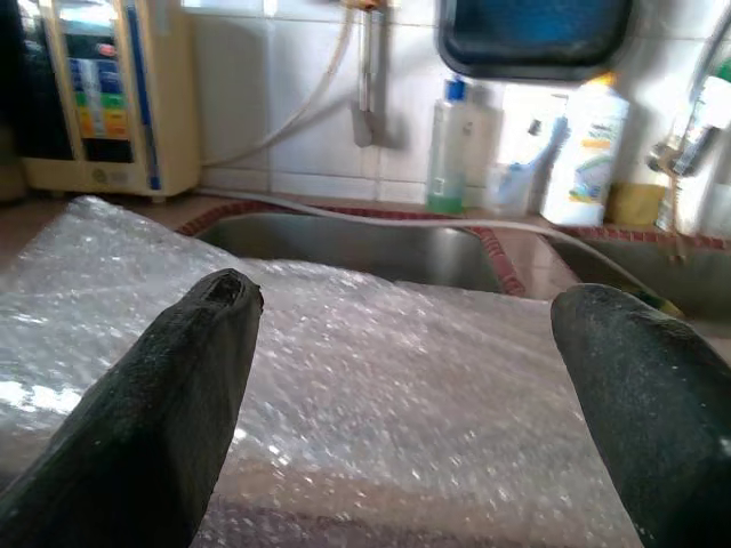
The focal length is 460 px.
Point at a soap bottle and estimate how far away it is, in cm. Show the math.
Position in the image: (450, 136)
Edge pixels: (444, 212), (457, 78)
Apparent span = √((457 - 444)² + (212 - 78)²) = 135 px
Actual span ≈ 19.9 cm
Depth = focal length · actual span / apparent span = 460 · 19.9 / 135 = 67.8 cm
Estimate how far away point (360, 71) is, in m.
0.71
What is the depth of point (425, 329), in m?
0.32
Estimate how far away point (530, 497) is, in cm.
24.3
